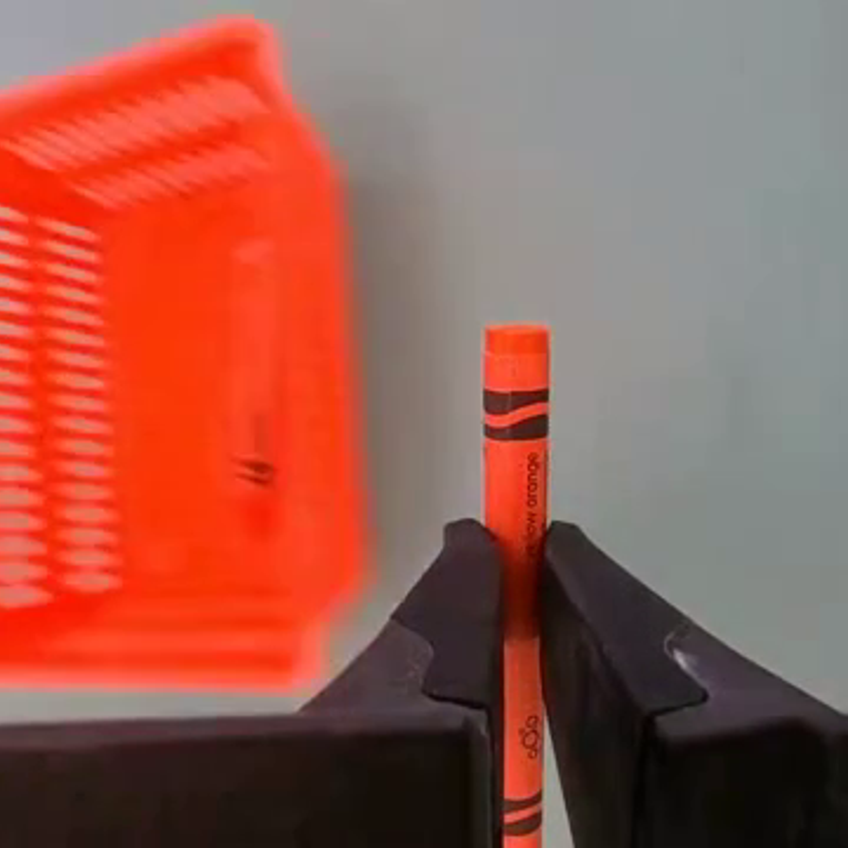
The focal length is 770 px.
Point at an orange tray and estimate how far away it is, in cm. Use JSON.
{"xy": [147, 498], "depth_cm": 24.9}
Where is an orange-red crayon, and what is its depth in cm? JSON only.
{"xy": [519, 340], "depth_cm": 9.3}
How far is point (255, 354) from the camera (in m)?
0.237
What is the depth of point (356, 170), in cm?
23.2
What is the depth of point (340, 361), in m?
0.218
